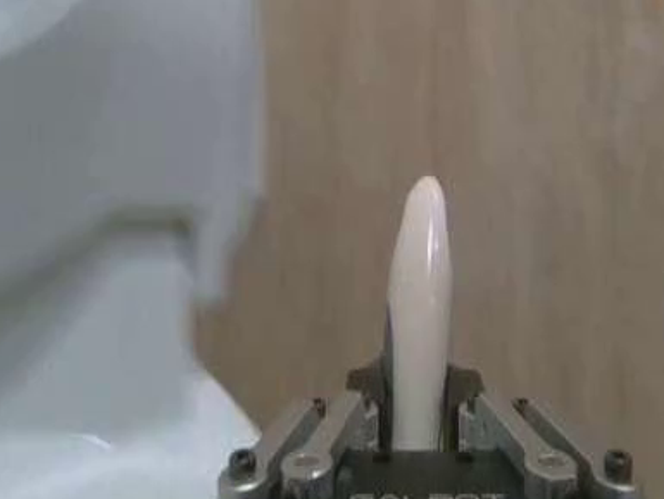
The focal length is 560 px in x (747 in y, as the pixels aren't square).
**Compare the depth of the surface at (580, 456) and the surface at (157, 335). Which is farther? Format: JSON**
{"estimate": "surface at (157, 335)"}

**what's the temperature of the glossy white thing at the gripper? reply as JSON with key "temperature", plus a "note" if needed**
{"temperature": null, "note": "can't tell from a photo"}

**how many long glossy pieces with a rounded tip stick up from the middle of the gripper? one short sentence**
There is one.

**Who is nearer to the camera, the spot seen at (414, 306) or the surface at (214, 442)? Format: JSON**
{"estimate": "spot seen at (414, 306)"}

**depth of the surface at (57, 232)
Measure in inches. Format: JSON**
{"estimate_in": 10.6}

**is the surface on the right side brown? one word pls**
Yes

